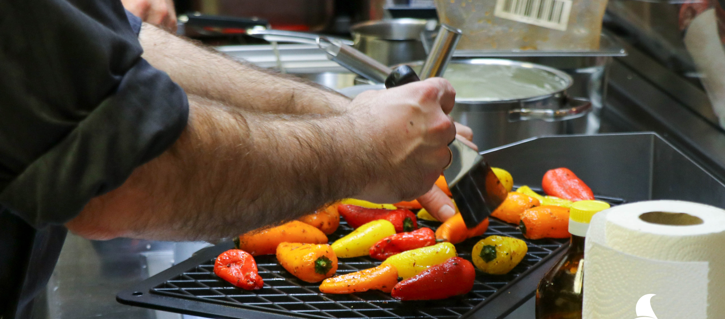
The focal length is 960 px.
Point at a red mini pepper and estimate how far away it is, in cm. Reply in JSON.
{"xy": [438, 281], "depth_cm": 86.4}
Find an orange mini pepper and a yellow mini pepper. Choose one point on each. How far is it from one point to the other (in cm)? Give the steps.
Orange mini pepper: pixel (278, 237), depth ≈ 96.7 cm
Yellow mini pepper: pixel (420, 259), depth ≈ 92.7 cm
Difference in the image plane ≈ 14.2 cm
Depth difference = 96.7 − 92.7 = 4.0 cm
Distance = √(difference in the image plane² + depth difference²) = √(14.2² + 4.0²) = 14.8 cm
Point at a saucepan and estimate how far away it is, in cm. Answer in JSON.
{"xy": [507, 100], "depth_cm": 112.9}
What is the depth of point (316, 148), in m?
0.776
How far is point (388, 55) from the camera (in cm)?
147.9
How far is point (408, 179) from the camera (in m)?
0.845
